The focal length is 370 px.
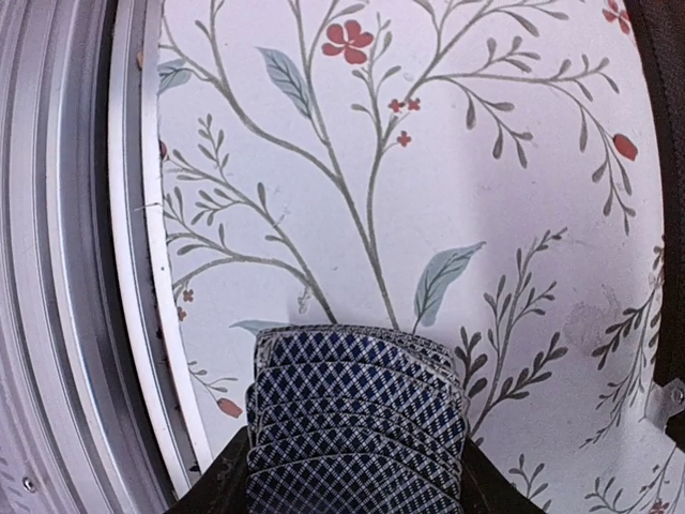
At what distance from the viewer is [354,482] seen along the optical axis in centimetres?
7.2

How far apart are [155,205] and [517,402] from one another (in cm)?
13.0

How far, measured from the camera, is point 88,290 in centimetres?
11.2

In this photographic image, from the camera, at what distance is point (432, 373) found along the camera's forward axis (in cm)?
7.8

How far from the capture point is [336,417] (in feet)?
0.249

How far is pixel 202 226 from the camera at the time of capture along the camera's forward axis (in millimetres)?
104

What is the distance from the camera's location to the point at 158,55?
0.339 ft

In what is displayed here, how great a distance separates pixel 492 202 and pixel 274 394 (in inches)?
3.05

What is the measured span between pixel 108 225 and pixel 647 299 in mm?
186

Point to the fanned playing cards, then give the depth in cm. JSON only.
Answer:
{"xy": [359, 402], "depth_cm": 7.7}

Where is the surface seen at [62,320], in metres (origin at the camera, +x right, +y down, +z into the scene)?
(-0.110, 0.026, 0.112)

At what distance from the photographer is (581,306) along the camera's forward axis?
9.6 cm

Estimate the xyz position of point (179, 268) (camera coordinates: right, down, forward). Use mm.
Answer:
(-51, 4, 106)

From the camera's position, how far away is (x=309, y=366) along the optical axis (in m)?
0.084

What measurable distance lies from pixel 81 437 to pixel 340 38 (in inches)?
7.17
